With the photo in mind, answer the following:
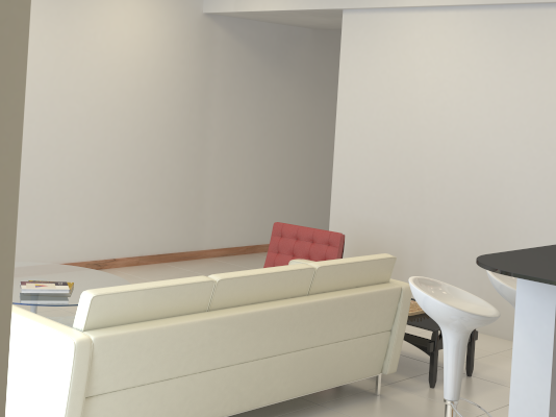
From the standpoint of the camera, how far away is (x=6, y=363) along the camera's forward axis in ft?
6.91

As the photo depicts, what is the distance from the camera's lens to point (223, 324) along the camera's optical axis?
480 cm

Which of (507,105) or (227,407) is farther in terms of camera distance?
(507,105)

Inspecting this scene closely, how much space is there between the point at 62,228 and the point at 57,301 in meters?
2.97

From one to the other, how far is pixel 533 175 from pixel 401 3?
1.96 metres

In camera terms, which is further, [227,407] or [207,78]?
[207,78]

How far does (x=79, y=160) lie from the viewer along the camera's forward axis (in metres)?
9.14

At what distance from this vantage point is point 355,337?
572 centimetres

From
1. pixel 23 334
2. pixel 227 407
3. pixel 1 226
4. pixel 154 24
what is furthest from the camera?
pixel 154 24

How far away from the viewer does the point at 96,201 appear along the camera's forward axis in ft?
30.7

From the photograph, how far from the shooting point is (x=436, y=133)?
820 cm

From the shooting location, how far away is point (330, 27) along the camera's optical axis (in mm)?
11049

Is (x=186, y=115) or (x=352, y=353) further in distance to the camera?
(x=186, y=115)

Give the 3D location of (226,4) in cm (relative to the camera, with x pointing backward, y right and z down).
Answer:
(-981, -55, -220)

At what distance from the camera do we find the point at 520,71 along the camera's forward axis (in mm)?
7620

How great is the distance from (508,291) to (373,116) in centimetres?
389

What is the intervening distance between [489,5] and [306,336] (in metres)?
3.80

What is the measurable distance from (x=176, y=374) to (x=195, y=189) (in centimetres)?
578

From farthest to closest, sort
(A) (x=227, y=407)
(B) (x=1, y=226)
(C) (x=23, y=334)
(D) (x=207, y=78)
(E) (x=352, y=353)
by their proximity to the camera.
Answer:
1. (D) (x=207, y=78)
2. (E) (x=352, y=353)
3. (A) (x=227, y=407)
4. (C) (x=23, y=334)
5. (B) (x=1, y=226)

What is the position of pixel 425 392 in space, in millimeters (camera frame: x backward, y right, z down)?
(-6278, 959, 1189)

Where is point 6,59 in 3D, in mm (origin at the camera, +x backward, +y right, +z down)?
(-1990, -600, -326)

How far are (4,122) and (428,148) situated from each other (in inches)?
258

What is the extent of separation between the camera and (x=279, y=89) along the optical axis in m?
11.1
